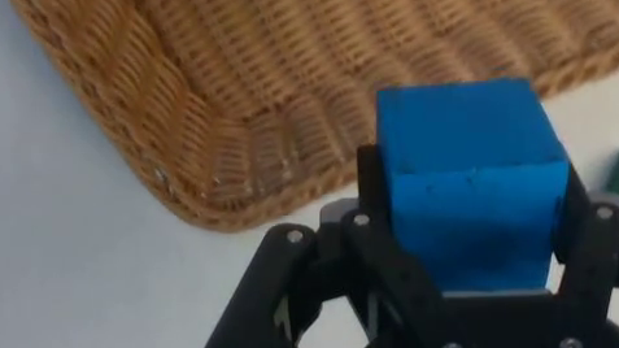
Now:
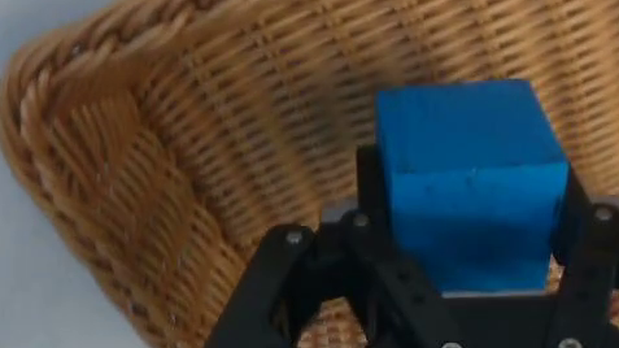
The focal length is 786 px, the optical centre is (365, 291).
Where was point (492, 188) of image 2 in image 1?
moved
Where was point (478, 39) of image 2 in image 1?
out of view
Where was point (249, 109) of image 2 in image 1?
out of view
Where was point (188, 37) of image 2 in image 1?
out of view
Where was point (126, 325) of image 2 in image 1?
[89, 158]
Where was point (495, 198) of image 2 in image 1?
moved
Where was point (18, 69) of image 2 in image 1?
out of view
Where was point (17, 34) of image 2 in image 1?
out of view
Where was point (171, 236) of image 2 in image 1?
[117, 39]
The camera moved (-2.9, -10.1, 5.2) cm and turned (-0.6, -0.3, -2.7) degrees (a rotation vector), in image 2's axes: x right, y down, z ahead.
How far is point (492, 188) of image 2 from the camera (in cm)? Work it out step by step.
Match in image 1: it moved, so can't triangulate
Estimated depth ≈ 19.1 cm
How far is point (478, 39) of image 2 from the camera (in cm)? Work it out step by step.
Match in image 1: out of view, so can't triangulate
Estimated depth ≈ 28.9 cm
